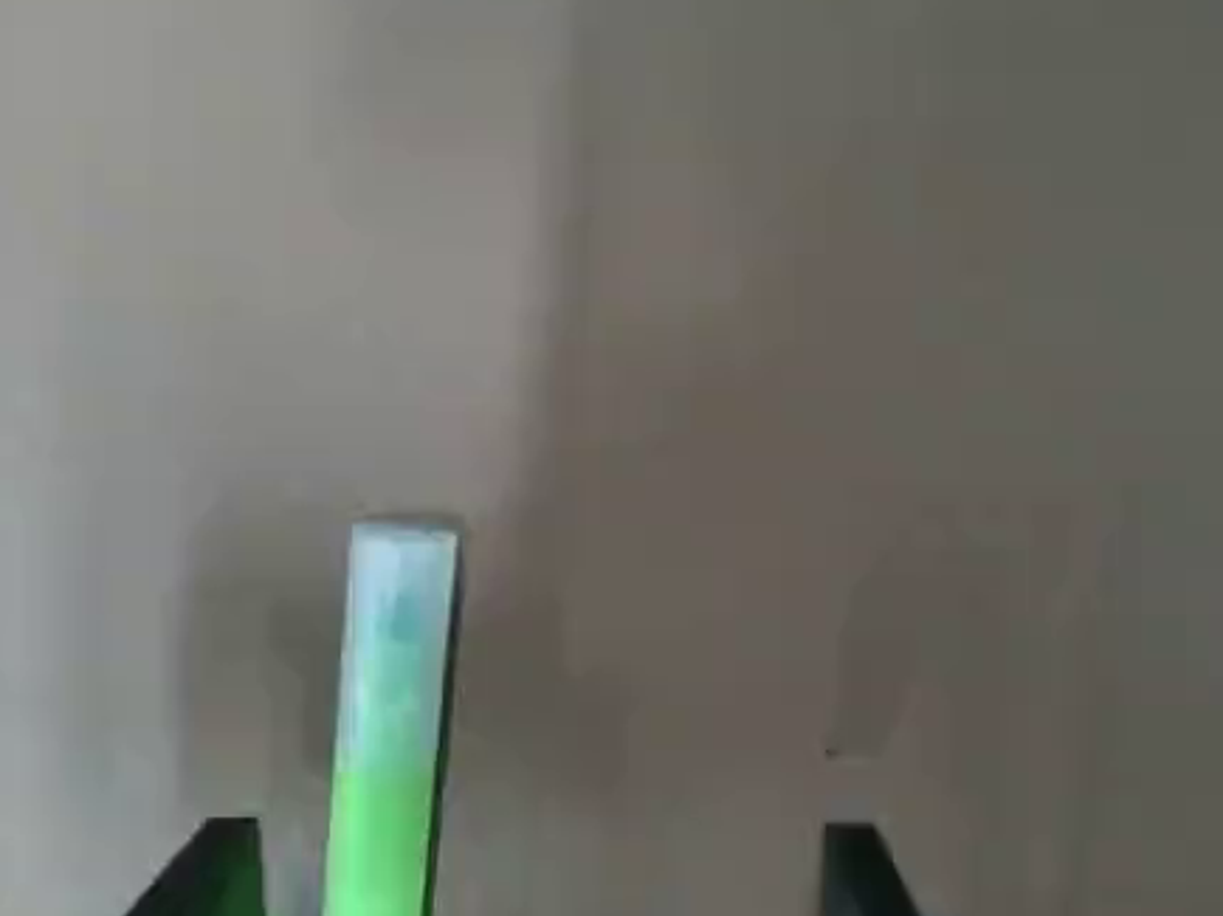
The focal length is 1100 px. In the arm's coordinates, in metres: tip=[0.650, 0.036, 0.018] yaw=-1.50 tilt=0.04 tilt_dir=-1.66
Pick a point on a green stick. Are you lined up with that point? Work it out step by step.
Green stick: pixel (381, 832)
Where the gripper would land: (549, 817)
Error right in the picture ≈ -0.024 m
Error up in the picture ≈ 0.003 m
Picture right, in the arm's axes = (cos(yaw), sin(yaw)) = (cos(-1.50), sin(-1.50)) = (0.071, -0.997)
Picture up, in the arm's axes = (-sin(yaw), cos(yaw)) = (0.997, 0.071)
Move = error right * picture right + error up * picture up = -0.024 * (0.071, -0.997) + 0.003 * (0.997, 0.071) = (0.001, 0.024) m
Target = tip + move = (0.650, 0.036) + (0.001, 0.024) = (0.651, 0.060) m
Length of the move = sqrt(0.001^2 + 0.024^2) = 0.024 m
Lined up (within 0.02 m)? 0.024 >= 0.02, so no
